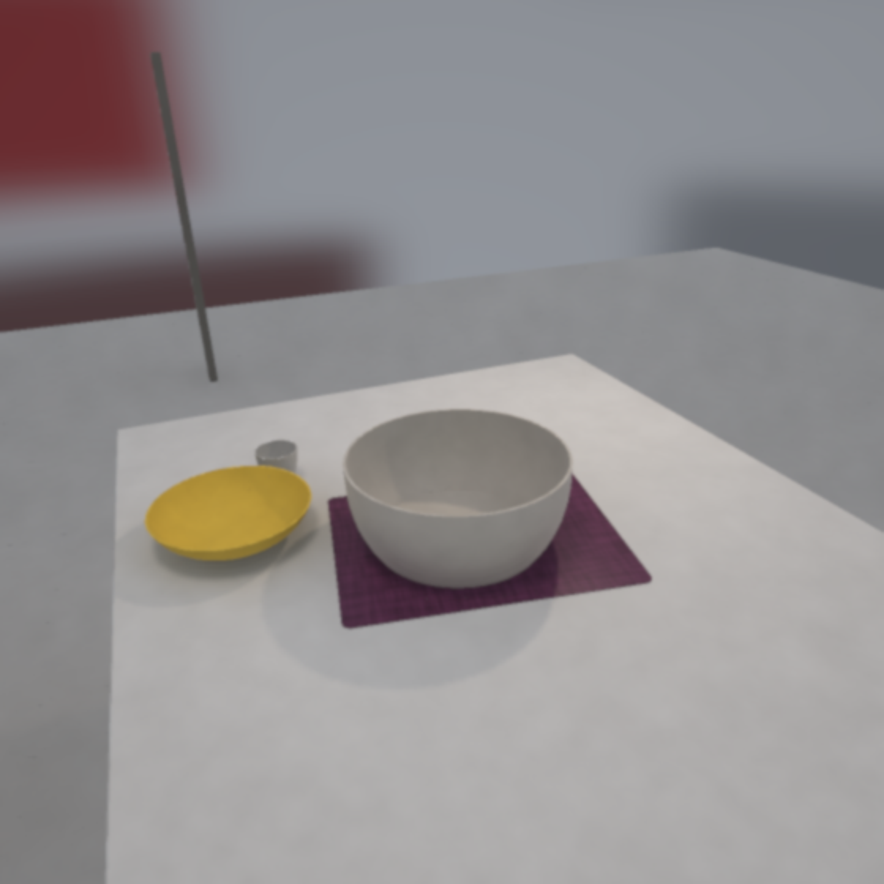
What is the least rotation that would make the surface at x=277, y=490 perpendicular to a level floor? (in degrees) 45 degrees
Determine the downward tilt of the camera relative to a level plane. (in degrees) 27 degrees
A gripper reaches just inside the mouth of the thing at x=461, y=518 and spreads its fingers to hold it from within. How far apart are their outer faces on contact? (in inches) 10 in
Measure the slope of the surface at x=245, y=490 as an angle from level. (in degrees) 41 degrees
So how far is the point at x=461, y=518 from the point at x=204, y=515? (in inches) 15 in
